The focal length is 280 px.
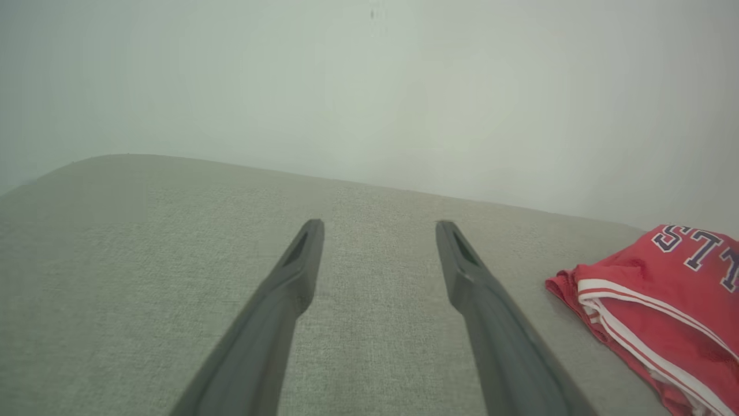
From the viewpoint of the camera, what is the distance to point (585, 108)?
1.978 ft

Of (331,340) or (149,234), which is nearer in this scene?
(331,340)

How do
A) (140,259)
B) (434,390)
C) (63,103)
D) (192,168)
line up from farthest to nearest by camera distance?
(63,103) > (192,168) > (140,259) > (434,390)

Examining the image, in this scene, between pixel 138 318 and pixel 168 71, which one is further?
pixel 168 71

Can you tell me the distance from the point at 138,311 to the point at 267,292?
182 millimetres

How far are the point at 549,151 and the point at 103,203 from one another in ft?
2.639

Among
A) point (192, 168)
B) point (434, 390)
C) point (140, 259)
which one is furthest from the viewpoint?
point (192, 168)

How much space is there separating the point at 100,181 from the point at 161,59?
0.293 metres

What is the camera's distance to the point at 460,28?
1.660 ft

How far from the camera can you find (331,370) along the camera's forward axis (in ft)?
0.597

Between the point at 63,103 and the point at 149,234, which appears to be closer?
the point at 149,234

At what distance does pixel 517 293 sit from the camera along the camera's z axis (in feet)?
0.905

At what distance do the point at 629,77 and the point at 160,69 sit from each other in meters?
0.948

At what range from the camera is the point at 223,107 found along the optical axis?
0.534 m

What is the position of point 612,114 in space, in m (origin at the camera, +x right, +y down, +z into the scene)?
(0.553, -0.241, 0.615)

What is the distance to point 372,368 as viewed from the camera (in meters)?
0.188

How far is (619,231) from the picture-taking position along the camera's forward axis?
49.6 cm

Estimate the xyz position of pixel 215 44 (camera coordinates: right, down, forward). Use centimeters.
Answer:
(-27.4, -30.9, 48.0)

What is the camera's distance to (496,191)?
688mm

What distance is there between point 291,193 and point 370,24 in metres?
0.355

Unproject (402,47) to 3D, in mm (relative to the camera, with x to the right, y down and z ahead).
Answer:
(60, -321, 513)

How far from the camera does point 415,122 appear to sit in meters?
0.585

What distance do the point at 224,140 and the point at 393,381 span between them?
562 mm
